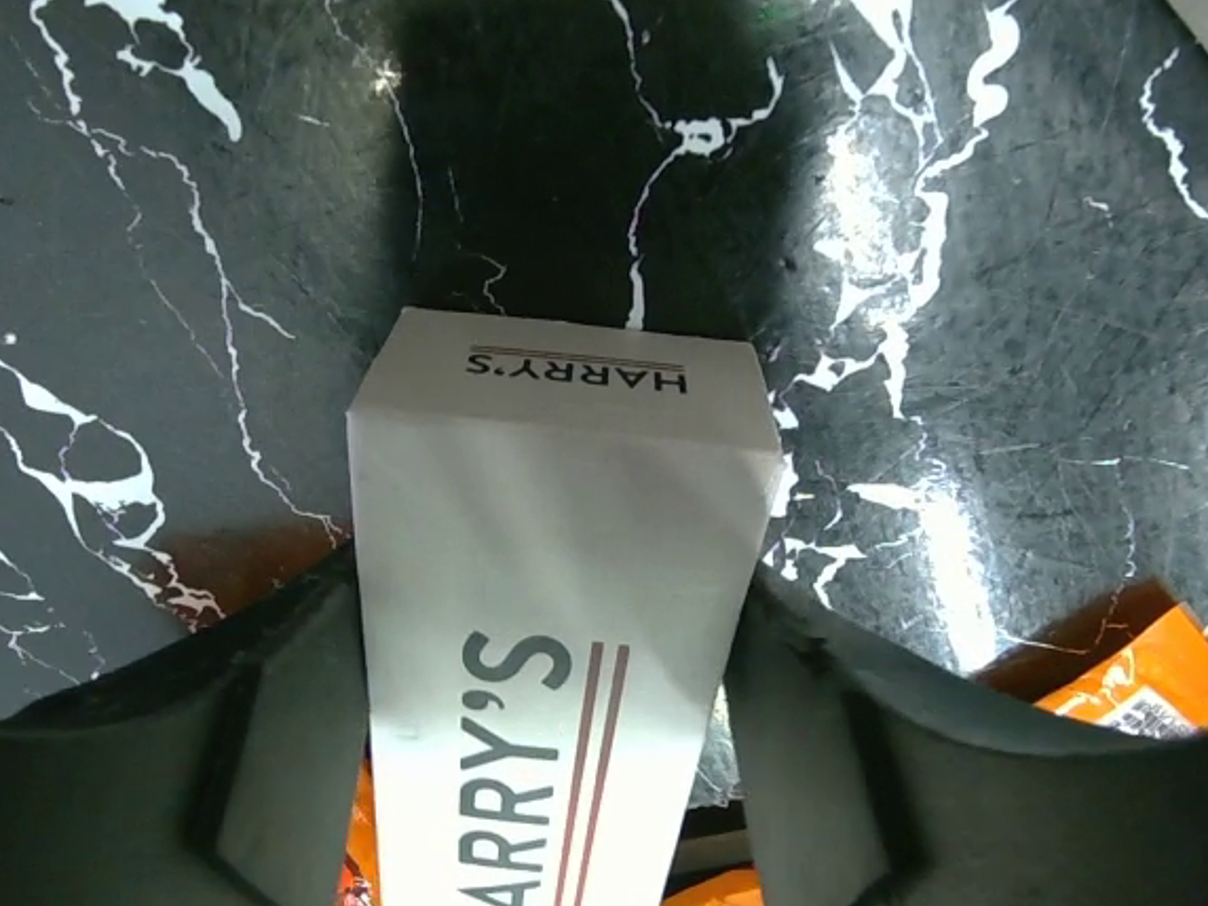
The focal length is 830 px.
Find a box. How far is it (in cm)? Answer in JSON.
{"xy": [564, 488], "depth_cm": 10.6}
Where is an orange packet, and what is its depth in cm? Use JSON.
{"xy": [1168, 685], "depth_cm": 15.4}
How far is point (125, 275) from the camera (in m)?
0.132
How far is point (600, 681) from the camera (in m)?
0.124
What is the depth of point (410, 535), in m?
0.112
